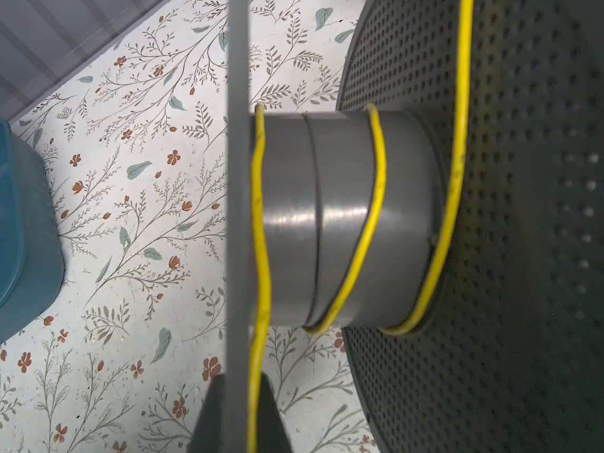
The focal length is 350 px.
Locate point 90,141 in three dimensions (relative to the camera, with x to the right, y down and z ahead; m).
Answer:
(-0.262, -0.097, 0.393)

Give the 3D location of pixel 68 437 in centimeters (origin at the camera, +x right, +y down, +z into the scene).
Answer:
(-19.5, 16.5, 28.1)

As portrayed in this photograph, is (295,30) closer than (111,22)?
Yes

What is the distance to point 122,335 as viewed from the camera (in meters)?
0.303

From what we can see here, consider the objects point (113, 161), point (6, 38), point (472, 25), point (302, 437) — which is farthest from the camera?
point (6, 38)

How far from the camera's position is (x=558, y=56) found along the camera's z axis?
0.265 feet

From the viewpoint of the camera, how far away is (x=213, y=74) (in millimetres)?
388

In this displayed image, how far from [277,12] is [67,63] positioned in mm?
339

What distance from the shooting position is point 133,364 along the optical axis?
11.52 inches

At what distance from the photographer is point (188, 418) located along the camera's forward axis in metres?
0.271

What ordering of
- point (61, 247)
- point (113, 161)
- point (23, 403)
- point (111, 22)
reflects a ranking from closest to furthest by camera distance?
point (23, 403) < point (61, 247) < point (113, 161) < point (111, 22)

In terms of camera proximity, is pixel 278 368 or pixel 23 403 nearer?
pixel 278 368

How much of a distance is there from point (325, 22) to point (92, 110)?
306 millimetres

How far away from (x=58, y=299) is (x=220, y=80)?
27.8 centimetres

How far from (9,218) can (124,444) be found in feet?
0.948

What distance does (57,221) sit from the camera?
1.184 feet

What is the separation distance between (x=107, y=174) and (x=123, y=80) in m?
0.135

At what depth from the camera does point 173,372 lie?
11.21 inches

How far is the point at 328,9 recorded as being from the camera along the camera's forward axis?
0.383 metres

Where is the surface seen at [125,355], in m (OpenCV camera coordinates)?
(-0.155, 0.105, 0.296)

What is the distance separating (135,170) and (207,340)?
7.60 inches

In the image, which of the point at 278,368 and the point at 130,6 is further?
the point at 130,6

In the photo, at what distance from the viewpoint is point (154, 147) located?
36.9cm
